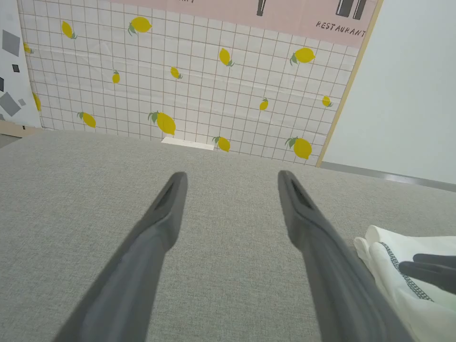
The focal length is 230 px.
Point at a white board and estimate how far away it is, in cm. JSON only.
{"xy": [432, 125], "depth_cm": 108.6}
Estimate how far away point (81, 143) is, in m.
0.452
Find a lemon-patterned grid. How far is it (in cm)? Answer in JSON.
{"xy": [213, 98], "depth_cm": 93.5}
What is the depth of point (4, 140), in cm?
105.9
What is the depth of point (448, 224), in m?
0.378
